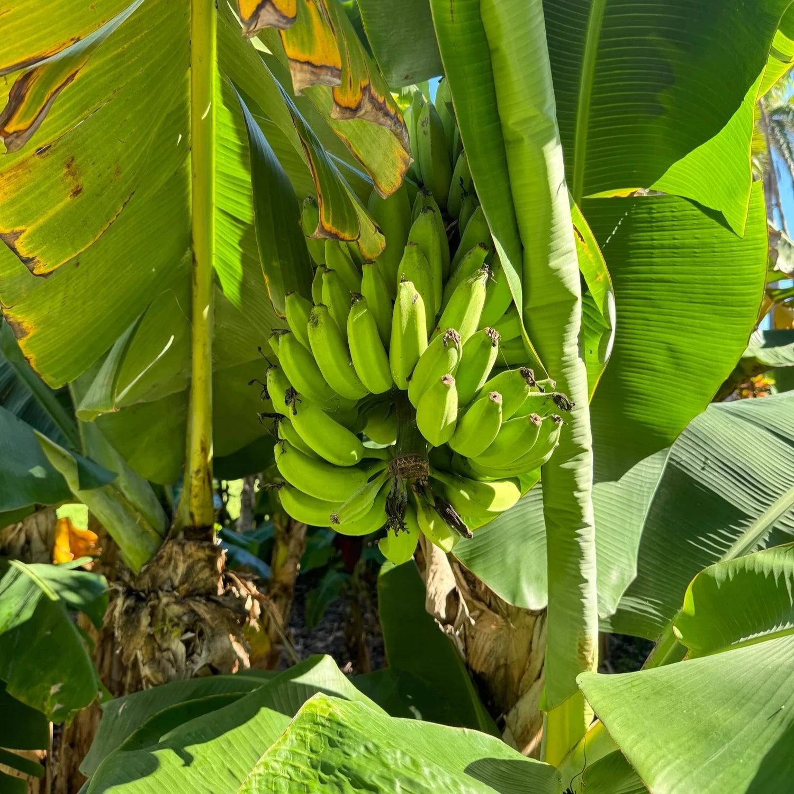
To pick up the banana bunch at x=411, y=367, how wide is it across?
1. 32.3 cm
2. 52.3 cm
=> 1.
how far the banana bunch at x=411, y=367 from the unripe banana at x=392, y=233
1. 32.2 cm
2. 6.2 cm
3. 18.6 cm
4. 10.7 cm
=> 3.
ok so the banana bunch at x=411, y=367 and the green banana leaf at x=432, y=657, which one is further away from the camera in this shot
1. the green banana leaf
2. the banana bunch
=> 1.
